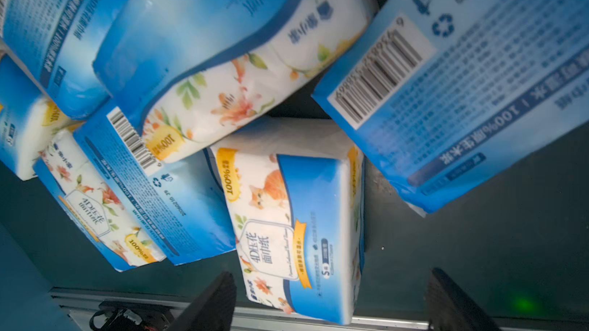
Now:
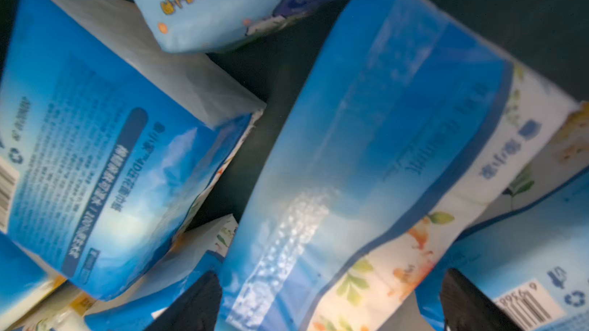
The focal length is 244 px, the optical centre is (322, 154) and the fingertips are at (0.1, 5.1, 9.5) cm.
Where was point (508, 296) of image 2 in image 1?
[374, 48]
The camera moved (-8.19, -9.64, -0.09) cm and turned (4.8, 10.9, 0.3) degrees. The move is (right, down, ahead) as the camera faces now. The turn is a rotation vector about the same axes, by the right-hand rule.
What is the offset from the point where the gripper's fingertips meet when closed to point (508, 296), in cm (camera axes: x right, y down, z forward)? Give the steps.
In image 1: (374, 48)
Lens distortion: small
Without the rotation = (374, 48) rotated by (-4.8, -10.9, -0.3) degrees = (325, 73)
Disparity in y = 73 - 296 = -223 px
Pixels from centre = 73 - 154 = -81 px
Depth = (focal length * move down - pixels from centre * move ahead) / disparity = (244 * (-9.64) - (-81) * (-0.09)) / (-223) = (-2352.16 - 7.29) / (-223) = -2359.45 / (-223) = 10.6 cm
Right of the camera: about 8.1 cm
Down from the camera: about 5.8 cm
From the fingertips = (right, down, depth) - fingertips = (8.1, 5.8, 10.6) - (0.1, 5.1, 9.5) = (8.0, 0.7, 1.1) cm
Between the fingers? no
